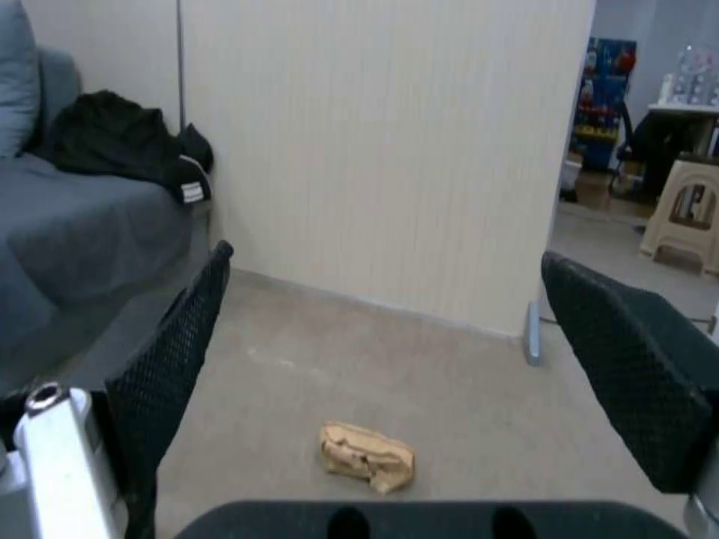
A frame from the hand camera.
Q: Estimate the camera's range to the wad seen at (367,456). Give it in cm.
A: approximately 67.4 centimetres
Q: what is distance of pixel (529,226) to the camera
Give it in cm.
A: approximately 115.3 centimetres
Q: What's the depth to pixel (383,175)? Give it in cm.
A: approximately 121.1 centimetres
Q: Which object, pixel (419,78) or pixel (656,275), has more distance to the camera?
A: pixel (656,275)
